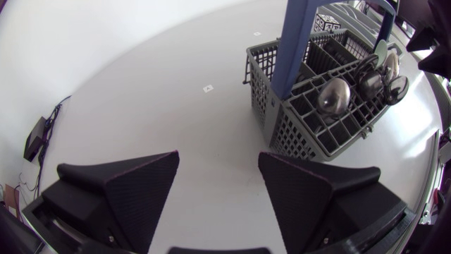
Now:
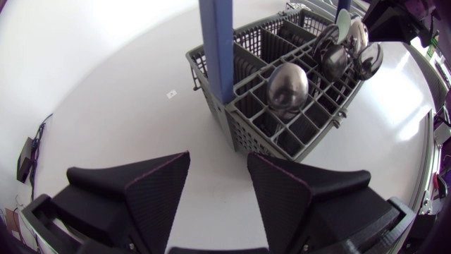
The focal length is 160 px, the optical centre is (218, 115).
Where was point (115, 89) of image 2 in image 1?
[146, 77]
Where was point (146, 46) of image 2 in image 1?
[179, 39]
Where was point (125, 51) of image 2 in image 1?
[157, 41]
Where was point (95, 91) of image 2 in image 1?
[123, 76]
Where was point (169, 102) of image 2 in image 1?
[205, 96]
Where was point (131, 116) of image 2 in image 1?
[164, 105]
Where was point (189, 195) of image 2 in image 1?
[223, 186]
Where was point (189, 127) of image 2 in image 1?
[227, 121]
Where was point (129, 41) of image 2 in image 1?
[160, 32]
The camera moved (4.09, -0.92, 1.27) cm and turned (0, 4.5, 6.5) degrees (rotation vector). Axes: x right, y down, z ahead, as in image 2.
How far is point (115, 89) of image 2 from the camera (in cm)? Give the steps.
Same point in image 1: (146, 77)
Lens distortion: too large to triangulate
Estimated depth ≈ 34.5 cm
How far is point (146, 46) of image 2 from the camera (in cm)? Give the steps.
Same point in image 1: (179, 39)
Lens distortion: too large to triangulate
Estimated depth ≈ 42.8 cm
